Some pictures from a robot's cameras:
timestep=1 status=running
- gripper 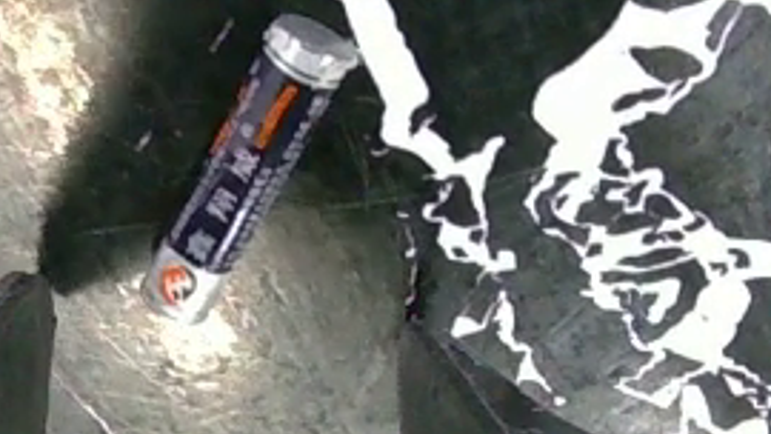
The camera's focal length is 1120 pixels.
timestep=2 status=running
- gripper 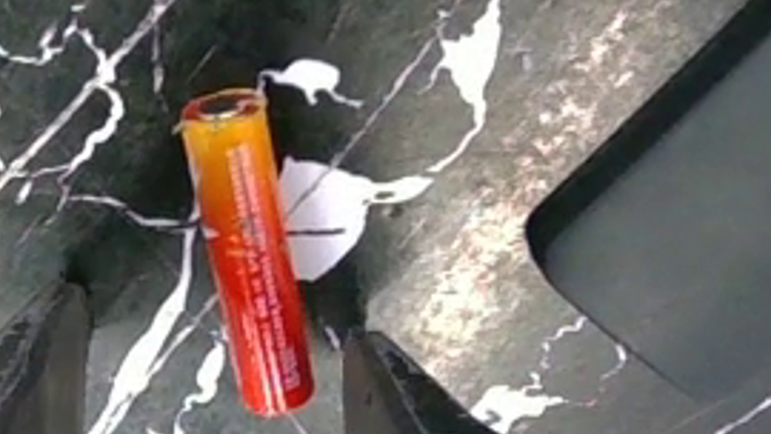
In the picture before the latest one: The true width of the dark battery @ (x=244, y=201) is 10mm.
